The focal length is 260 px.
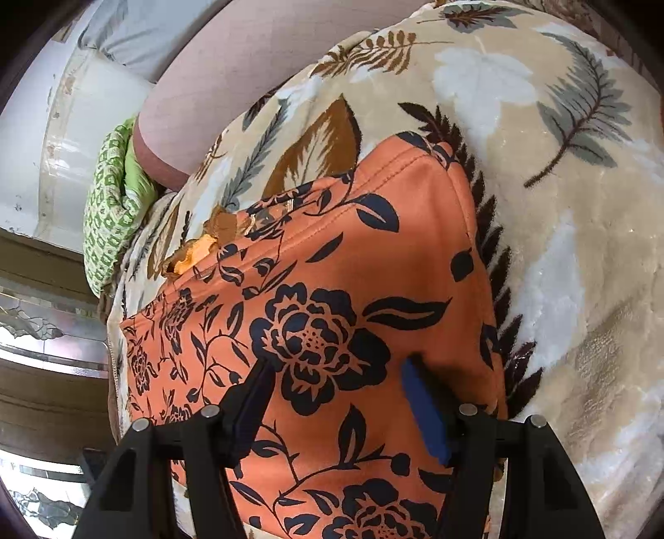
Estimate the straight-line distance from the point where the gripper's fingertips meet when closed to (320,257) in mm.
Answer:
57

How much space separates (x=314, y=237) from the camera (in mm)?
147

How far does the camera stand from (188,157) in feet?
1.403

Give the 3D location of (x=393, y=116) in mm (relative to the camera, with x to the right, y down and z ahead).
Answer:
(48, -144, 171)

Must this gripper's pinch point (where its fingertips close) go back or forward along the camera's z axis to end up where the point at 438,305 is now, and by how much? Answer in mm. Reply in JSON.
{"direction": "back", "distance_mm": 23}

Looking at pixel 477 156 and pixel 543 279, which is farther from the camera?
pixel 477 156

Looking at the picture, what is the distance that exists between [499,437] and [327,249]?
0.120m

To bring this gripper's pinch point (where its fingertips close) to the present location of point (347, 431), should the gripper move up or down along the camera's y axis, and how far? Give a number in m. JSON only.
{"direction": "down", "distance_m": 0.034}

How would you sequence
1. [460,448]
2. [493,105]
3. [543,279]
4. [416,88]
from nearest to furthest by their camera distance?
[460,448] < [543,279] < [493,105] < [416,88]

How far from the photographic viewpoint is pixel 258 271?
0.552 ft

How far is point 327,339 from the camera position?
128 mm

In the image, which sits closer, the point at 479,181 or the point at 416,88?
the point at 479,181

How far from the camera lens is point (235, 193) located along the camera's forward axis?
28.0cm

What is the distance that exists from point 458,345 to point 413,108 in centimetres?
18.3

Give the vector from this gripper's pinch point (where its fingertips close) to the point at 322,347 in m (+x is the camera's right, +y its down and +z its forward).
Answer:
(-0.008, -0.007, -0.001)

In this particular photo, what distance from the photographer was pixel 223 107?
353 millimetres

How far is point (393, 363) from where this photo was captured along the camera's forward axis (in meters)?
0.112

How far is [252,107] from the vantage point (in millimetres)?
340

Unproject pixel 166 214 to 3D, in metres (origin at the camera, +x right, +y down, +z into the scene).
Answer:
(-0.375, -0.170, 0.455)

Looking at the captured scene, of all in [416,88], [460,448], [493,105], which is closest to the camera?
[460,448]

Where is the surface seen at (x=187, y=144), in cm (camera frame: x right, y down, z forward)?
(-31.1, -30.6, 40.3)

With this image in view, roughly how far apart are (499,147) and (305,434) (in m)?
0.195

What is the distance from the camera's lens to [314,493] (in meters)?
0.112

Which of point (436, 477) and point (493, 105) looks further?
point (493, 105)

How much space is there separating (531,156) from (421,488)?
6.96 inches

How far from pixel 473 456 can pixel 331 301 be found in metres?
0.097
